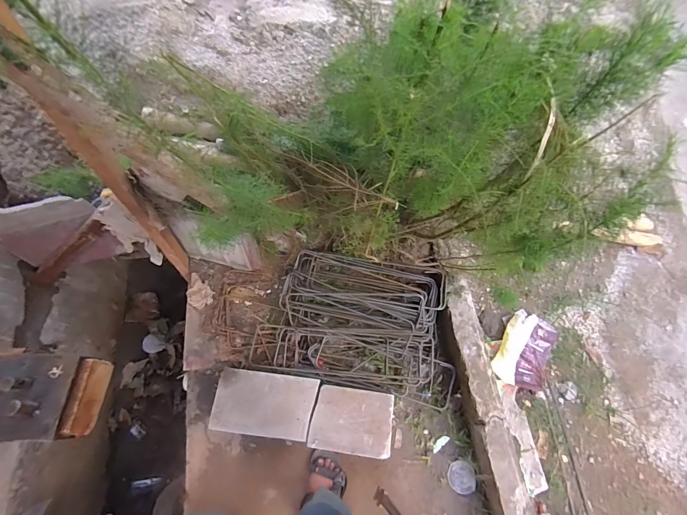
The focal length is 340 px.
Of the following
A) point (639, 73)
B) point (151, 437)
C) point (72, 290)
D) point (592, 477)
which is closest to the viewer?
point (639, 73)

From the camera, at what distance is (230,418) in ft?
3.75

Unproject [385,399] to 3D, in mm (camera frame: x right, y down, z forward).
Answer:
(140, 475, 1144)

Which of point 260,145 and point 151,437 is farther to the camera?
point 151,437

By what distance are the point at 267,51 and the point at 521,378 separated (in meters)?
1.41

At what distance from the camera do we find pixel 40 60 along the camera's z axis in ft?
1.70

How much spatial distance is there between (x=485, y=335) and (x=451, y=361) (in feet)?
0.57

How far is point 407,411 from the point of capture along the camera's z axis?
1221mm

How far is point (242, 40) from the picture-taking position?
3.846 ft

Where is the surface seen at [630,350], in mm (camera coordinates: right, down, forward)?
(1015, 331, 1215)

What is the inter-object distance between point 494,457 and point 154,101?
1.52m

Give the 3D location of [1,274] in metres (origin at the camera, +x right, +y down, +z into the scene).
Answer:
(-1.246, 0.063, 1.251)

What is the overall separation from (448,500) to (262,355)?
2.593ft

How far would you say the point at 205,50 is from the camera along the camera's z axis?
1164 millimetres

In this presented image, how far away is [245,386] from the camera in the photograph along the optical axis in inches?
46.37

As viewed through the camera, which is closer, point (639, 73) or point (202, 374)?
point (639, 73)

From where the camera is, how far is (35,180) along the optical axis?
1.19 metres

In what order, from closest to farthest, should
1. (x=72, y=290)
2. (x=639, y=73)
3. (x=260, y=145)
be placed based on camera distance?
(x=639, y=73)
(x=260, y=145)
(x=72, y=290)

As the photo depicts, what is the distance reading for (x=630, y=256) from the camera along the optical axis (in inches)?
51.12

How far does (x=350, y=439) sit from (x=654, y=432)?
1.00 m

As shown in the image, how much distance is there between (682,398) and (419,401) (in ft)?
2.81

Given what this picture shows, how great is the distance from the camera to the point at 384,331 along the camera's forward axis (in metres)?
1.28
